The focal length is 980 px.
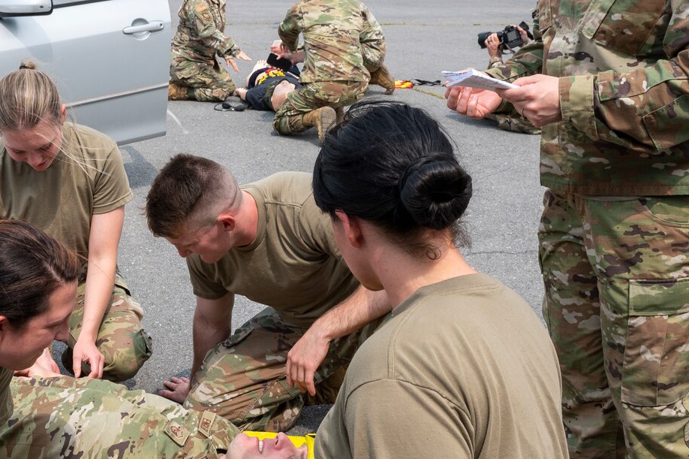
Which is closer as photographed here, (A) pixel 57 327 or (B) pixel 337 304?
(A) pixel 57 327

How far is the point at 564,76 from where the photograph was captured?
101 inches

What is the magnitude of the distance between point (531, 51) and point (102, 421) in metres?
1.70

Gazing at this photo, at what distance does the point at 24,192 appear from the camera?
3.61m

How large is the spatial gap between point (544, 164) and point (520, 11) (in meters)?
14.8

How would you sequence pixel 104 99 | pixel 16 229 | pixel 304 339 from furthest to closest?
pixel 104 99, pixel 304 339, pixel 16 229

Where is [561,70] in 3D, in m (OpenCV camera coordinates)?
(0.56, -0.42, 2.64)

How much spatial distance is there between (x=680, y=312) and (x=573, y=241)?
0.35 metres

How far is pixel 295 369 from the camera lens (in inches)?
122

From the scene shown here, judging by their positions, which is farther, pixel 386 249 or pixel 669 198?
pixel 669 198

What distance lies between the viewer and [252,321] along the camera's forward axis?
3.71 m

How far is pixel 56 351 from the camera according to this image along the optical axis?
4064 millimetres

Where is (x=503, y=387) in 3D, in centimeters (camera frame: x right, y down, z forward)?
(24, 24, 153)

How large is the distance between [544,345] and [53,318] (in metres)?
1.03

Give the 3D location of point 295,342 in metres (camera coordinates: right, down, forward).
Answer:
(-0.18, 0.41, 3.60)

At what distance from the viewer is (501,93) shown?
243 centimetres

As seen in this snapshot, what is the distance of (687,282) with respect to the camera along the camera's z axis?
8.14 feet

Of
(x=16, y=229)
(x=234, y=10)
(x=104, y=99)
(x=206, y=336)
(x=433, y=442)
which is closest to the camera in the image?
(x=433, y=442)

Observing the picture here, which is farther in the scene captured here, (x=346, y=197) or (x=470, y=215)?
(x=470, y=215)

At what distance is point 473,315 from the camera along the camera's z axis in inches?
62.1

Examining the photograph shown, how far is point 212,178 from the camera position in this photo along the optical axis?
3.04 metres

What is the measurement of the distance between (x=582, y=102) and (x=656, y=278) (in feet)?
1.54

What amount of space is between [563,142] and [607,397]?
0.72 metres
